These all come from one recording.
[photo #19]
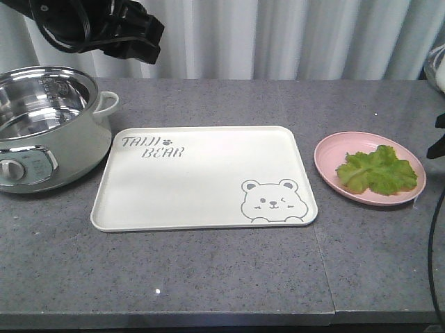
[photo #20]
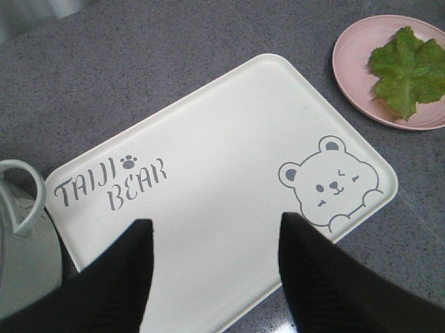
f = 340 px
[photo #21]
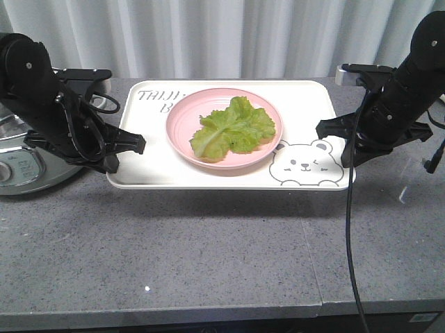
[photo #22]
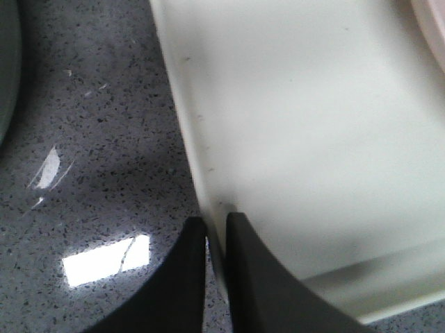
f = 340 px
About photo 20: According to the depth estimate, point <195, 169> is 433mm from the camera.
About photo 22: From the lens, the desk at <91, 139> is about 211mm away.
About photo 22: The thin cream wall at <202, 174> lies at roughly 123mm from the camera.
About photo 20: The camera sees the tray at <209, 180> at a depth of 427mm.
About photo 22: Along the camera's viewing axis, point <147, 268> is 212mm out.
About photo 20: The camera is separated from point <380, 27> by 529mm.
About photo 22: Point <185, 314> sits 64mm from the camera.
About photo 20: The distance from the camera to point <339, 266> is 84mm.
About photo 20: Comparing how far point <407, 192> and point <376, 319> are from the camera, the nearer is point <376, 319>.
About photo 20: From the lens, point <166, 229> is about 402mm away.
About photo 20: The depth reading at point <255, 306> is 371mm.
